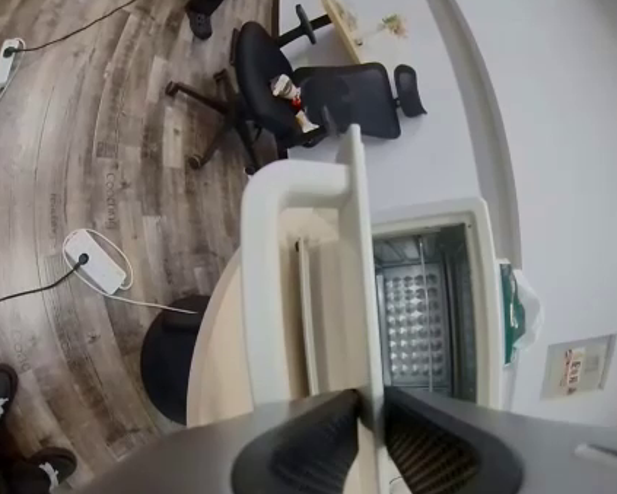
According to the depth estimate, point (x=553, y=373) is 66 cm from the camera.
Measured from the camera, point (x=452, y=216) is 22 cm away.
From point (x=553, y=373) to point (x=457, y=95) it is 185 cm.
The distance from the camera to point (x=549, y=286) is 72 cm.
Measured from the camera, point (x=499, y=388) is 15 cm away.
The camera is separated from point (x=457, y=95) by 104 cm.
